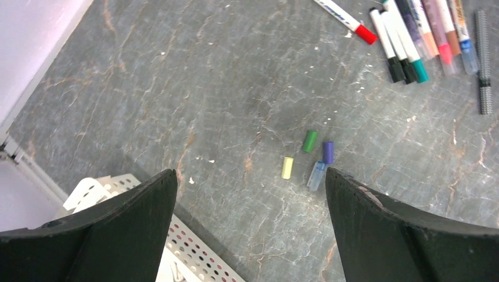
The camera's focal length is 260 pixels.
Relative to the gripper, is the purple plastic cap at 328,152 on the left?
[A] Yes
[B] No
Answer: B
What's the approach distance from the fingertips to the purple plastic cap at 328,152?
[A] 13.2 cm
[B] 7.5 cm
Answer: A
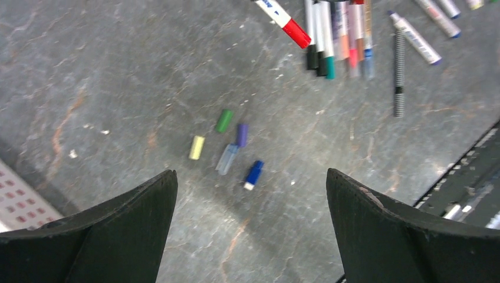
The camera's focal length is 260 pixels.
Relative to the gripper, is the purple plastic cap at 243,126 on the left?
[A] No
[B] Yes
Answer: B
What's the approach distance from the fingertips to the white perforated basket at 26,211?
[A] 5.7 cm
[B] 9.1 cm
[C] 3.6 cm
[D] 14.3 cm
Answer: C
